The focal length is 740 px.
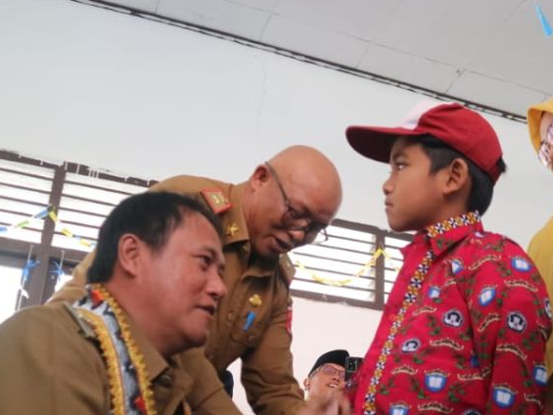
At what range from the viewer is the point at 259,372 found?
221 centimetres

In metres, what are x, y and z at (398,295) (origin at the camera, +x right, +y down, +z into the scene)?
(0.27, 0.19, 1.60)

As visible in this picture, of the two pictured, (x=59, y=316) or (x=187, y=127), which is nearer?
(x=59, y=316)

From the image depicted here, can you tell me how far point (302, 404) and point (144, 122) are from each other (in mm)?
2753

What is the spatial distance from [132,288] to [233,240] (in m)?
0.83

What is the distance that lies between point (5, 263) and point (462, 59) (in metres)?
2.95

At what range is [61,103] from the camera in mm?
4470

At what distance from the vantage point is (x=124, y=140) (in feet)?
14.7

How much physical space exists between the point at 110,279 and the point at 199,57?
356 centimetres

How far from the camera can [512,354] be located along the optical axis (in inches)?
50.7

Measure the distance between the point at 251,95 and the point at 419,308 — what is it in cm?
339

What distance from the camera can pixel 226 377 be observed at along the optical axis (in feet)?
9.11

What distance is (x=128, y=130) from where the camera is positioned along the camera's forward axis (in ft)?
14.8

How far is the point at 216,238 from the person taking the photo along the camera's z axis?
140cm

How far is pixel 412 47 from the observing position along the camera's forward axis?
181 inches

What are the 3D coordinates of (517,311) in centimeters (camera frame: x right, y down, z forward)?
(45, 19, 133)

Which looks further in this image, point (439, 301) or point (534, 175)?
point (534, 175)

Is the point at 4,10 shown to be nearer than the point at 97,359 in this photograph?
No

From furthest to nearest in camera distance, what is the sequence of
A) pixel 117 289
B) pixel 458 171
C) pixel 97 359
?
1. pixel 458 171
2. pixel 117 289
3. pixel 97 359

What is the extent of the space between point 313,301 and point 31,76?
204cm

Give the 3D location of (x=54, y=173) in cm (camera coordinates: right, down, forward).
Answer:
(-122, -18, 443)

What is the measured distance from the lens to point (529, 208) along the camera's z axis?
4.93 meters

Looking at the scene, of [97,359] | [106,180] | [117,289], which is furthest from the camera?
[106,180]
